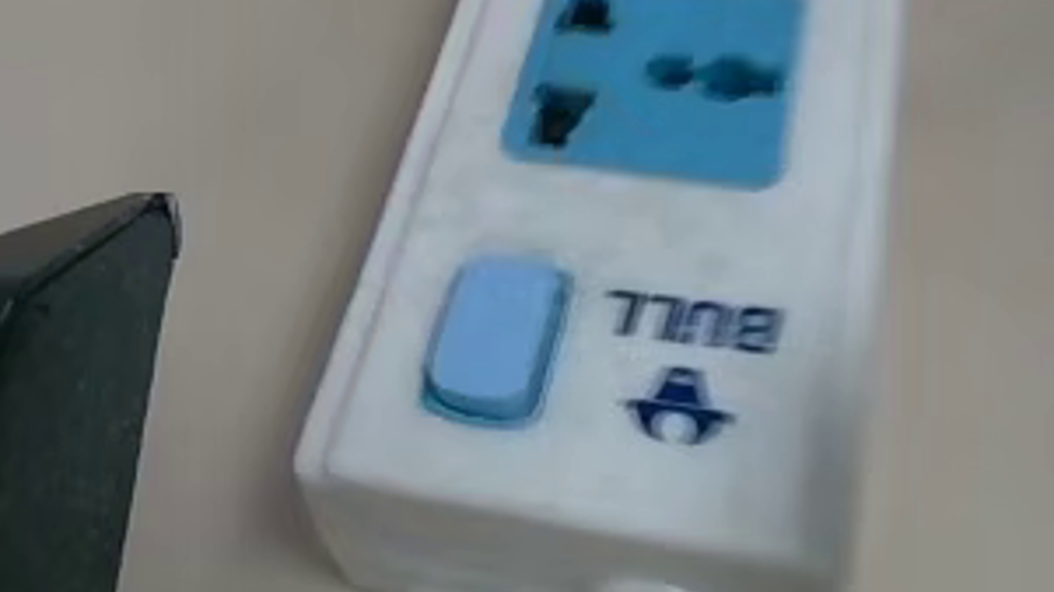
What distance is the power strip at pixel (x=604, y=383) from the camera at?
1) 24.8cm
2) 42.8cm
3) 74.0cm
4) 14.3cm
4
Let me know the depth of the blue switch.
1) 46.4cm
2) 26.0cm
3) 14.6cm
3
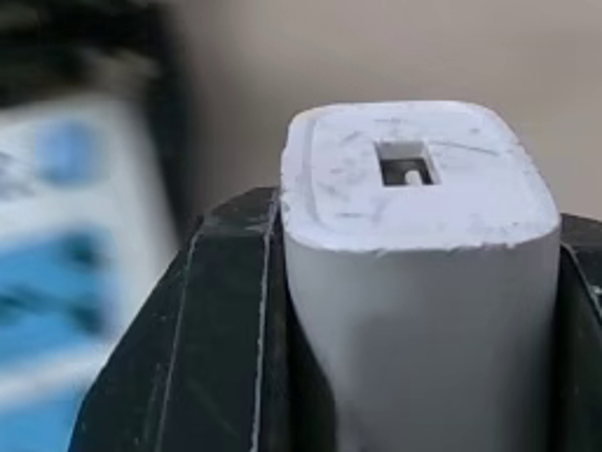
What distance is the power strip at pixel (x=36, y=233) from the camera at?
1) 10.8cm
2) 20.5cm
2
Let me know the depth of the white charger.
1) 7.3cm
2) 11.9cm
1
